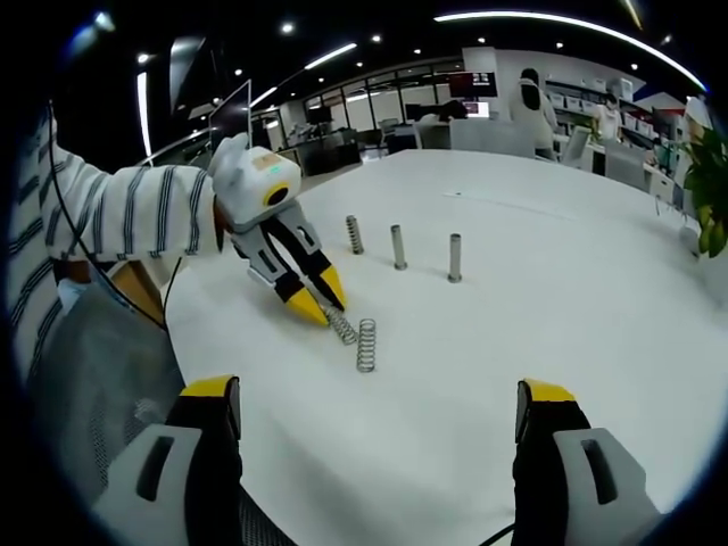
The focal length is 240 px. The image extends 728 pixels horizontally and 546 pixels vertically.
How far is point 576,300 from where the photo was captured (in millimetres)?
205

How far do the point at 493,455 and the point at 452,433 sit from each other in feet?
0.12

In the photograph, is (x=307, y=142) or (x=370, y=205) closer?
(x=370, y=205)

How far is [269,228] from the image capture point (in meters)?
0.24

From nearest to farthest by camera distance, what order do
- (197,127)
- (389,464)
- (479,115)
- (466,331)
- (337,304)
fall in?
(389,464), (466,331), (337,304), (479,115), (197,127)

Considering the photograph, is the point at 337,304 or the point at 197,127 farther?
the point at 197,127

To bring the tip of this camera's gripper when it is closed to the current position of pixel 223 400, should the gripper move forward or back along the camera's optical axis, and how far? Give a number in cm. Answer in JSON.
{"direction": "back", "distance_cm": 5.2}

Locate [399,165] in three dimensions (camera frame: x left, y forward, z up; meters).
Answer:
(-0.096, 0.819, 0.416)

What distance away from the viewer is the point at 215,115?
0.53 m

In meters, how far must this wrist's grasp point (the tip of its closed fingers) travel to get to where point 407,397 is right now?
0.06

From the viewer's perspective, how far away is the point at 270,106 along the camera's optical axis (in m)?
4.50

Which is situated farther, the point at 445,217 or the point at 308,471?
the point at 445,217

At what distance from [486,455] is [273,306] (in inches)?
11.28

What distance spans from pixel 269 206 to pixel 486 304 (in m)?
0.24

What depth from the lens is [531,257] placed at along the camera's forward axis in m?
0.28

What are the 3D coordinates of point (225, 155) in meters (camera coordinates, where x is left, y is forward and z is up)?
(0.119, 0.148, 0.098)

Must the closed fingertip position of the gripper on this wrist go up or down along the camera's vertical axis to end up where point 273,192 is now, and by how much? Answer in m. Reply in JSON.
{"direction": "up", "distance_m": 0.134}

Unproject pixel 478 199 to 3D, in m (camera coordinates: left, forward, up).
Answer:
(-0.222, 0.459, 0.167)

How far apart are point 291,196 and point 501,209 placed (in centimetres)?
38.2

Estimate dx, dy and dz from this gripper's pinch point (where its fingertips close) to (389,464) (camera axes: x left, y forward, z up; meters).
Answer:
(-0.007, 0.007, -0.070)

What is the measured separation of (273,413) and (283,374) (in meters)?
0.04

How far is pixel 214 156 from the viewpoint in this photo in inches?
5.77

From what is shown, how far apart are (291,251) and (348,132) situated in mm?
5400

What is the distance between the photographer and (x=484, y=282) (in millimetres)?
262

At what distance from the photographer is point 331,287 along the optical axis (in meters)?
0.25

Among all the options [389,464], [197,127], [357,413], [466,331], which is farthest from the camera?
[197,127]

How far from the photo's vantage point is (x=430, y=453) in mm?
134
